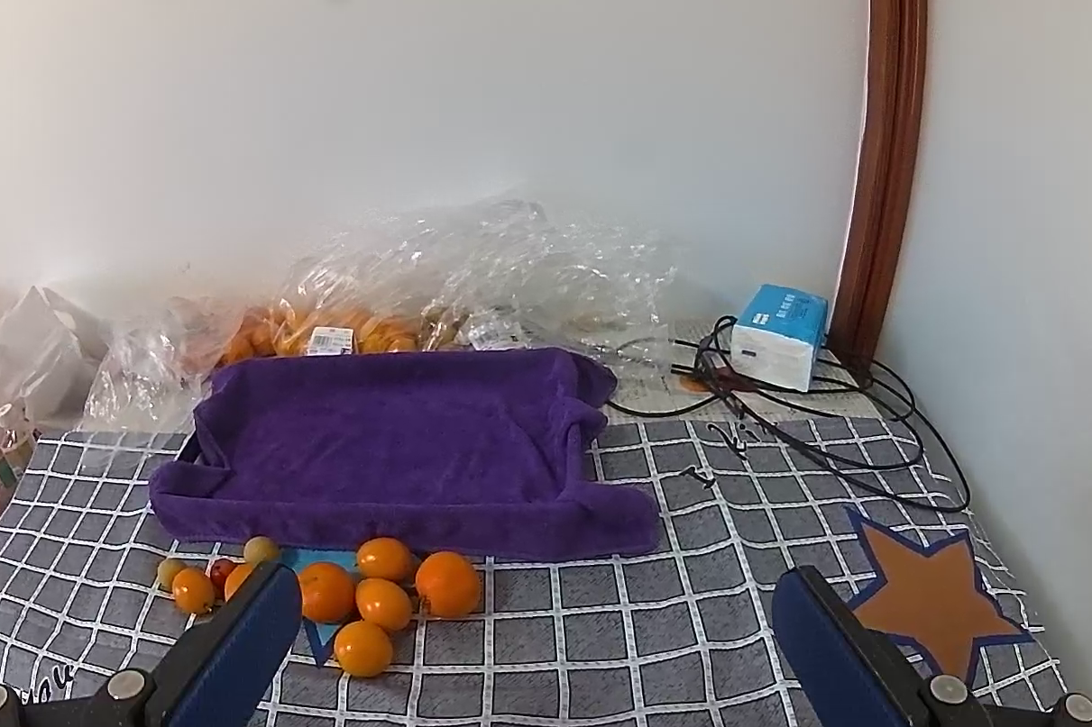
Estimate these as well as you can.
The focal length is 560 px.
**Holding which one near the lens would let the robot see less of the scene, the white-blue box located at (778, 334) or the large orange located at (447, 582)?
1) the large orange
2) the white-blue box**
2

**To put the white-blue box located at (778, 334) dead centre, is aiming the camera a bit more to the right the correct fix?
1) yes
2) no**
1

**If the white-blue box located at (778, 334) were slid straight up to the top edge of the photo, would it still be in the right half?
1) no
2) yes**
2

